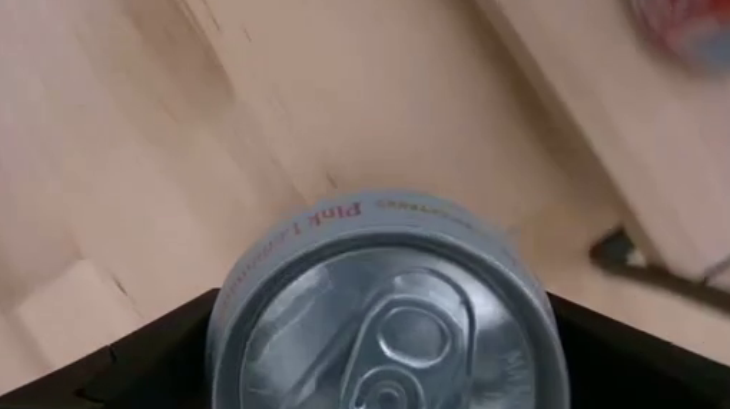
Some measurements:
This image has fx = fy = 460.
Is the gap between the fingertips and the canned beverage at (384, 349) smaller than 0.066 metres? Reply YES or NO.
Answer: YES
